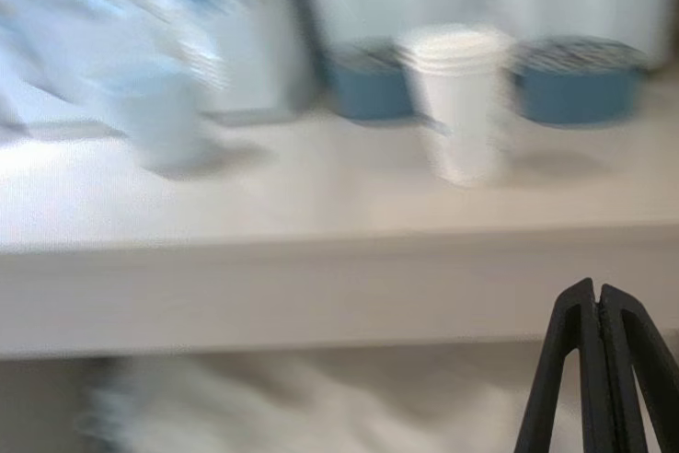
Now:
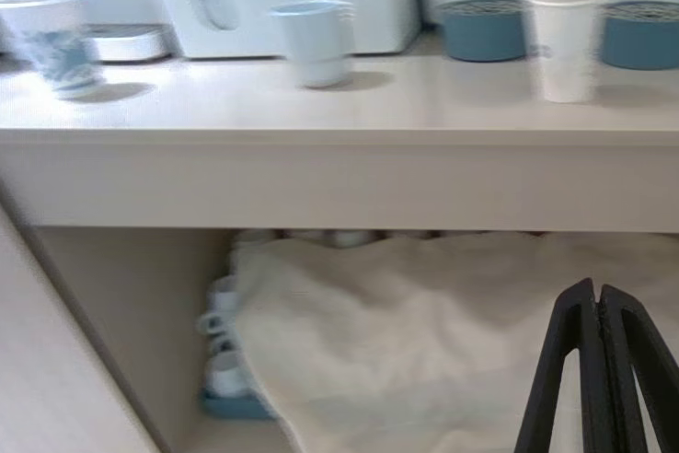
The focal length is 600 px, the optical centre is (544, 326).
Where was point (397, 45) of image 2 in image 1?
[279, 99]
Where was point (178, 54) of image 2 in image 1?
[16, 125]
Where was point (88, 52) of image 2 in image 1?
out of view
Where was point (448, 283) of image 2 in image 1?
[369, 372]
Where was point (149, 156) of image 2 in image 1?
out of view
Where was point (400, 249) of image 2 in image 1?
hidden
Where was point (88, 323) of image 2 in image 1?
out of view
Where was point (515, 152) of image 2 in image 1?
[410, 257]
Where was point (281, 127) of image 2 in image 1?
[106, 241]
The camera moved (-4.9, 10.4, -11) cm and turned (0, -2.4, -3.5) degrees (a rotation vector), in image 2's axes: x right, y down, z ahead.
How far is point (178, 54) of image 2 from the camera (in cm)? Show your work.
Match in image 1: (16, 125)
Lens distortion: small
Without the rotation = (16, 125) rotated by (0, 2.4, 3.5) degrees = (72, 102)
Disparity in x = 72 − 178 = -106 px
Pixels from centre = 72 − 544 = -472 px
Depth = (focal length × move right − pixels from centre × move ahead) ÷ disparity = (600 × (-4.9) − (-472) × (-11)) ÷ (-106) = (-2940 − 5192) ÷ (-106) = -8132 ÷ (-106) = 76.7 cm
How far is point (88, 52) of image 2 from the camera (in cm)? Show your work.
Match in image 1: out of view, so can't triangulate
Depth ≈ 62.8 cm
